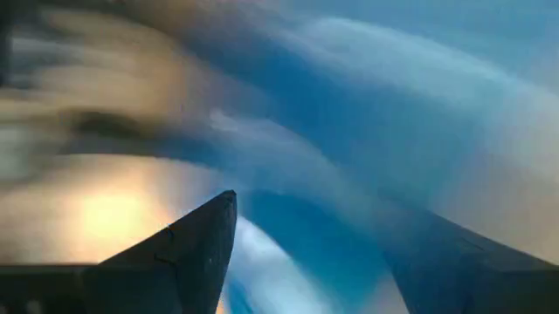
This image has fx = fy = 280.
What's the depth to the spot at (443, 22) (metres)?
0.113 m
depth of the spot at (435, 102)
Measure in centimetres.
11.7 cm
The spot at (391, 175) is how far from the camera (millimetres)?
126 mm
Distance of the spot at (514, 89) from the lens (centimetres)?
10.3 cm
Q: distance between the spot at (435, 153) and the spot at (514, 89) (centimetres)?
3.5 cm
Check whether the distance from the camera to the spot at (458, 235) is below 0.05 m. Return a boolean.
false
